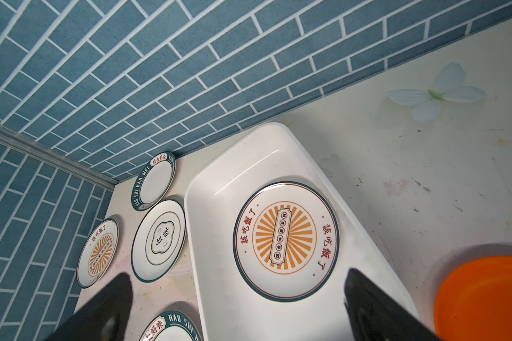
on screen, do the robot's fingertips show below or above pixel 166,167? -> Below.
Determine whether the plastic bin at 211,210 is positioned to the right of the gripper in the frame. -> No.
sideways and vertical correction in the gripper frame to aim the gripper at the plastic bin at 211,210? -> Left by 46 millimeters / down by 215 millimeters.
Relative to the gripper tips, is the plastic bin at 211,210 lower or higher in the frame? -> Higher.
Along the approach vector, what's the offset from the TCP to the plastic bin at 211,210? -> 307 millimeters.
